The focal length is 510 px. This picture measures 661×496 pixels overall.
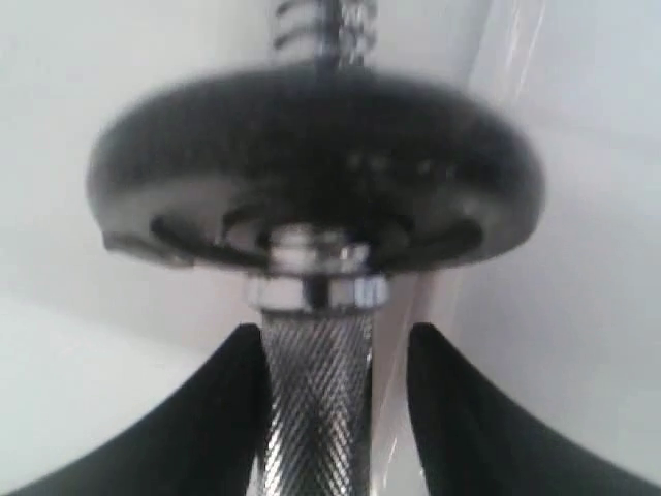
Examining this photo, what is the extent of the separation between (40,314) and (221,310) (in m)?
0.057

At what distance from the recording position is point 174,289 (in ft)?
0.532

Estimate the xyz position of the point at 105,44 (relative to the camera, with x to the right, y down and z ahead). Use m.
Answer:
(-0.071, -0.057, 0.163)

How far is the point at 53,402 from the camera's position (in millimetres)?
162

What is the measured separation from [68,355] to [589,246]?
172 mm

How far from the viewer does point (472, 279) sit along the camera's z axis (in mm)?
168

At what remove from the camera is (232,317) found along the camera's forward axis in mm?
161

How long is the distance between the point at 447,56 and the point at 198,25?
3.15 inches

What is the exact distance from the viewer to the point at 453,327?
16.7 centimetres

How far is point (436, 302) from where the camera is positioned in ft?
0.551

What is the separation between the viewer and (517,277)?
0.168 meters

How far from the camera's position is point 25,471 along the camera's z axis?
0.162 metres

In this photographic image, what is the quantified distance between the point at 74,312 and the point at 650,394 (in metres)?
0.189

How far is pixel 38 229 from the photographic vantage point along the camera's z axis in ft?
0.533

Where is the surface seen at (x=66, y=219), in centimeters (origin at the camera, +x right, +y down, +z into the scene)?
(-8.3, -0.2, 16.2)

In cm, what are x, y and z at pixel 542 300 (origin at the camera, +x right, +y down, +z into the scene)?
(7.1, 2.5, 16.9)

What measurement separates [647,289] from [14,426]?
209 mm

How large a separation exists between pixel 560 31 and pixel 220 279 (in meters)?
0.135
